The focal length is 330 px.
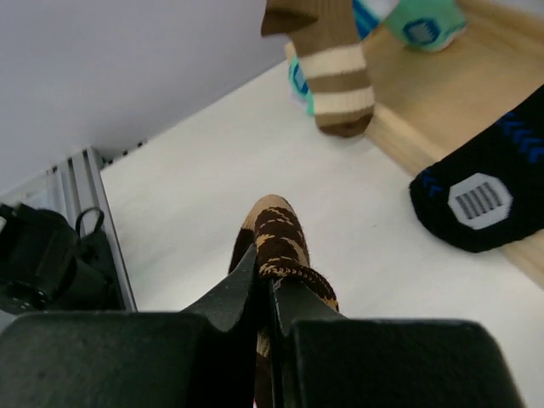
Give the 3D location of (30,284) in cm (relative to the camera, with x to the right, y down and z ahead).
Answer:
(-20.3, 6.5, 27.7)

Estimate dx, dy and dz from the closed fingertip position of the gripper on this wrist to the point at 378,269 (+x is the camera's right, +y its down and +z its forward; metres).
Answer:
(0.108, 0.042, 0.176)

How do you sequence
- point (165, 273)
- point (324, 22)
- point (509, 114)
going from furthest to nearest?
point (165, 273) > point (324, 22) > point (509, 114)

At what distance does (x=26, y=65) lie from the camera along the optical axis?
46.9 cm

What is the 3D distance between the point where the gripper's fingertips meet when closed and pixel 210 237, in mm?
266

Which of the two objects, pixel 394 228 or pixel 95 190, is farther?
pixel 95 190

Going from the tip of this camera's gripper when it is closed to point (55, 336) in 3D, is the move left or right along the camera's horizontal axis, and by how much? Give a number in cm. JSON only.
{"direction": "left", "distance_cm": 1.8}

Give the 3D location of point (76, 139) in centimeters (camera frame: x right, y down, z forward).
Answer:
(-33.8, -11.6, 57.0)

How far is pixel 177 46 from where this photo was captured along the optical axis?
546 millimetres

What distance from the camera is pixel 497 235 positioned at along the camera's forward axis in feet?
0.87

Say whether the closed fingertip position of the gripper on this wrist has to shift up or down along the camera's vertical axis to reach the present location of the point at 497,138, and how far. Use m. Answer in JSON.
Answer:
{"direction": "up", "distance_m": 0.070}

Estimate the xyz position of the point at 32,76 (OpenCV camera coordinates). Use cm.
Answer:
(-35.0, -19.1, 48.1)

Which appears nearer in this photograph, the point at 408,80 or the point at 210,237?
the point at 210,237

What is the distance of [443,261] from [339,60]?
0.707 ft

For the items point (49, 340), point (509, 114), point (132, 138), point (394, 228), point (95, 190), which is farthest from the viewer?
point (132, 138)

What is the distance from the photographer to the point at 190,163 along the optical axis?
49.2cm

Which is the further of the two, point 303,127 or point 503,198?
point 303,127

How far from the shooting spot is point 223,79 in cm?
62.0

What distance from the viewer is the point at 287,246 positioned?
0.12m

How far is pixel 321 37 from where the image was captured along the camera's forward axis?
307 millimetres

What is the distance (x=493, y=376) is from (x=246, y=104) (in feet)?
1.76

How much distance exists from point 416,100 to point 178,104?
40.5cm

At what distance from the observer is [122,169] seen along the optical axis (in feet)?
1.74

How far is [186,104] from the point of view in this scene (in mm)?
617

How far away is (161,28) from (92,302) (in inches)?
16.38

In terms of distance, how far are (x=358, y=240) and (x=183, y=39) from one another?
436 mm

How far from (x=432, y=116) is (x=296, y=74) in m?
0.19
